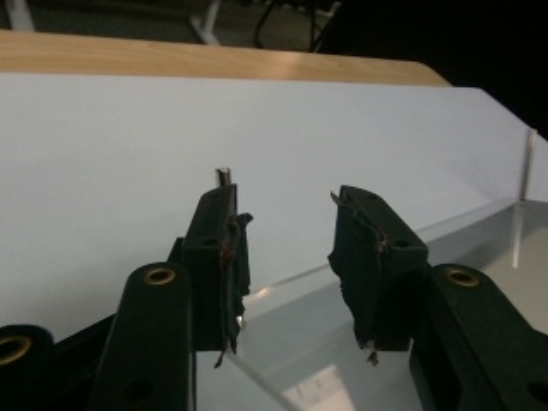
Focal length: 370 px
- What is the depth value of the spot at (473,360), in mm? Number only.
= 54
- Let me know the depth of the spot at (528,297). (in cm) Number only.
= 27.1
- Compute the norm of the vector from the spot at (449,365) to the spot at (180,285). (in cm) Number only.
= 5.0
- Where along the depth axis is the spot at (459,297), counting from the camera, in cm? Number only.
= 6.7
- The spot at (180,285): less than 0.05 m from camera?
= nope
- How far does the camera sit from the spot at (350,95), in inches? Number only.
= 15.4
